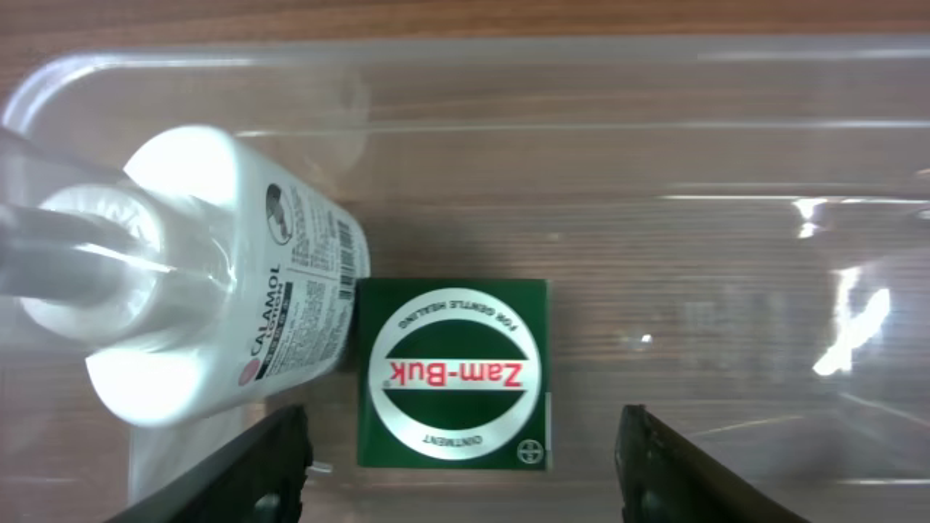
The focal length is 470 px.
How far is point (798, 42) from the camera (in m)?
0.197
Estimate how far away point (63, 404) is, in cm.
18.7
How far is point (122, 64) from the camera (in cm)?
20.2
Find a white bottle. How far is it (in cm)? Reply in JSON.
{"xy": [198, 266], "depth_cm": 8.2}
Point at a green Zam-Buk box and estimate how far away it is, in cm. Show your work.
Pixel: (454, 333)
Opposite edges: (454, 279), (454, 467)
Size in the image = 467 - 279 = 188 px
Real size ≈ 6.0 cm
Distance = focal length × real size / size in the image = 470 × 6.0 / 188 = 15.0 cm
